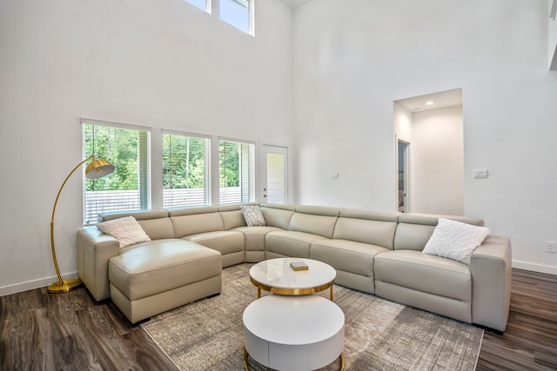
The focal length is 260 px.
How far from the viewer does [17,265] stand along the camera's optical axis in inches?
120

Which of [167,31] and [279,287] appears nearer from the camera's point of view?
[279,287]

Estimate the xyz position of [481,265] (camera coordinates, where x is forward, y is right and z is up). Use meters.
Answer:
(2.15, 1.66, -0.66)

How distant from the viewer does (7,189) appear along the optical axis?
2.97 metres

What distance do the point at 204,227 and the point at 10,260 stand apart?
87.0 inches

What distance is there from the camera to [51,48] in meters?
3.24

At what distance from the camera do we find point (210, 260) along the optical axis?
2.78 m

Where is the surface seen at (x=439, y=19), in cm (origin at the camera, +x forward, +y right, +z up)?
(431, 264, 273)

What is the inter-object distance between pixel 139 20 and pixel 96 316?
13.4 feet

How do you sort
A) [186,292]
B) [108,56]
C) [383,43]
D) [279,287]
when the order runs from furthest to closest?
[383,43], [108,56], [186,292], [279,287]

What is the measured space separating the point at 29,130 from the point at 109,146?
0.85m

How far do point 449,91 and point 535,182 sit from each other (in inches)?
71.3

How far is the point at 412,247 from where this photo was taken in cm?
294

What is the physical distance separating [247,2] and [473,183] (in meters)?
5.70

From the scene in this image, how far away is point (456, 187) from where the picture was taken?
513 centimetres

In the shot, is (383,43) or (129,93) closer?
(129,93)

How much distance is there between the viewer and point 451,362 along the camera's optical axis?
178 cm

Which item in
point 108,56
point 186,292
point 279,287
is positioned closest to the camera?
point 279,287

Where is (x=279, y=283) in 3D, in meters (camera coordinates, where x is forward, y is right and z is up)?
(2.06, 0.01, -0.77)

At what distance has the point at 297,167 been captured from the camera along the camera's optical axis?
258 inches

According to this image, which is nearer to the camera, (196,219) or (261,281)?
(261,281)

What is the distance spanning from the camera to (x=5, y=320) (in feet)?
7.84

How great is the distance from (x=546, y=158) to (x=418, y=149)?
2.26 meters
